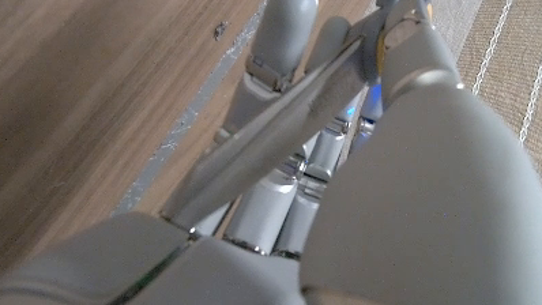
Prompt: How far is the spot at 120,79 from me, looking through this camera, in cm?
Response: Looks like 23.7 centimetres.

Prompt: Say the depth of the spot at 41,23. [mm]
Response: 189 millimetres.

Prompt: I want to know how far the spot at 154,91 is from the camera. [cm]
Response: Roughly 26.5 centimetres from the viewpoint.

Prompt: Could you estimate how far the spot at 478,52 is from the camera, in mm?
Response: It's about 582 millimetres away.

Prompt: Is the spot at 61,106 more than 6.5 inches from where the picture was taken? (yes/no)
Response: Yes

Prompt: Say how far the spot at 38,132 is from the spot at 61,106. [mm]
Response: That's roughly 18 millimetres.

